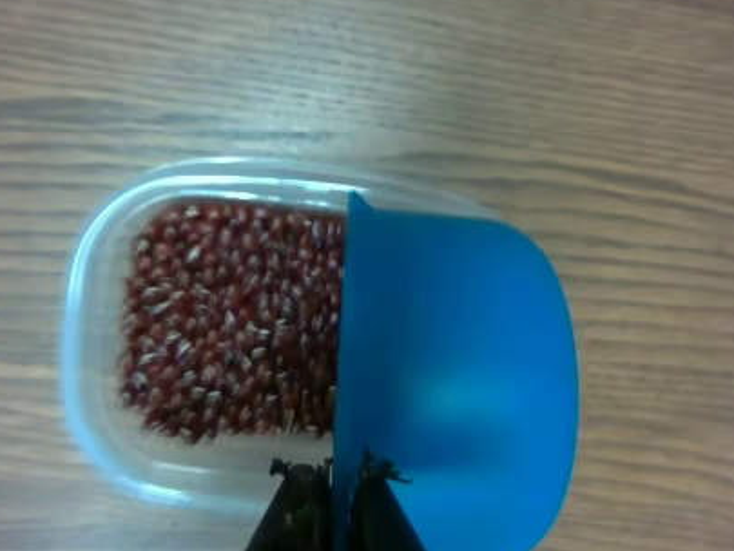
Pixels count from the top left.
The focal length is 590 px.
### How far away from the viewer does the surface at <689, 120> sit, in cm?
27.8 centimetres.

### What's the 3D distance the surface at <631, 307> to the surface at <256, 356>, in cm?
18.1 centimetres.

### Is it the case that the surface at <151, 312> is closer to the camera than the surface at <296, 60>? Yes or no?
Yes.

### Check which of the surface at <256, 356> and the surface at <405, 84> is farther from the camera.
The surface at <405, 84>.

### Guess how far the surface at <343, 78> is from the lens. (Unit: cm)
25.7 centimetres.

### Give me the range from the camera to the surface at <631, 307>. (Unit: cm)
28.6 centimetres.

